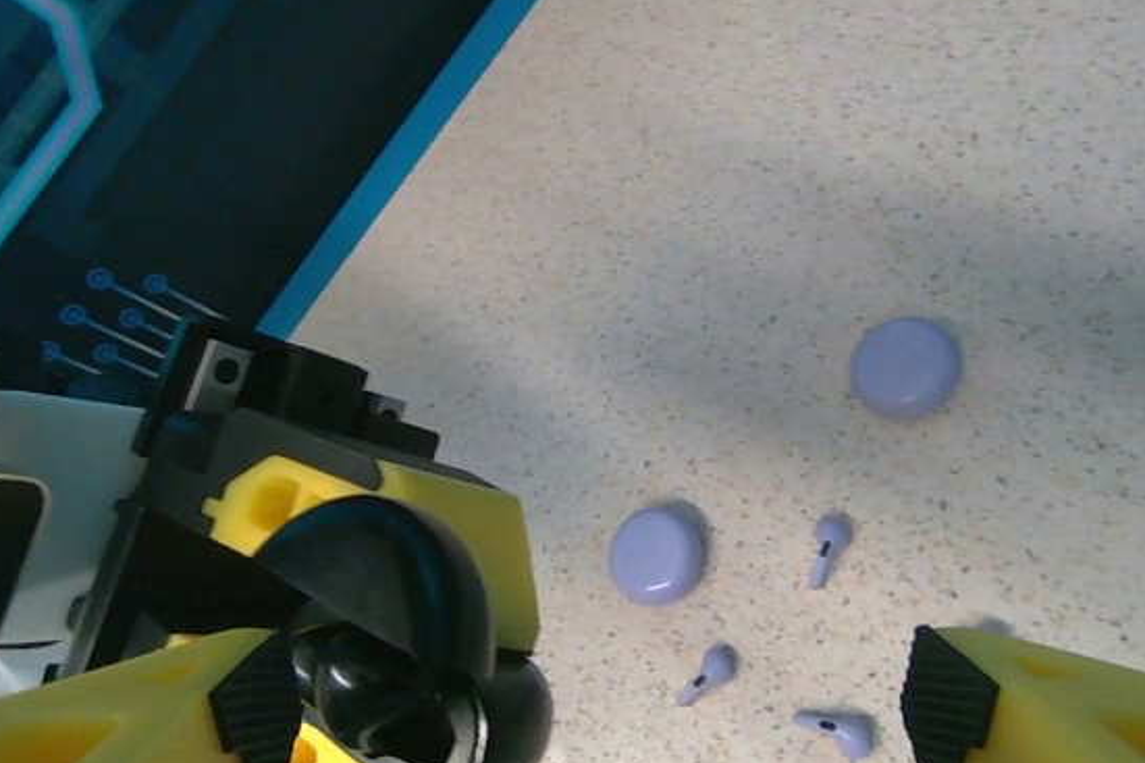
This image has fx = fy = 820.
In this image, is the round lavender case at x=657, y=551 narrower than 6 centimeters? Yep
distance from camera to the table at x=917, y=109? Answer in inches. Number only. 18.0
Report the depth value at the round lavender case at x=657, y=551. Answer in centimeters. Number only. 40.5
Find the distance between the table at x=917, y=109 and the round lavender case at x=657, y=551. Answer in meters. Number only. 0.286
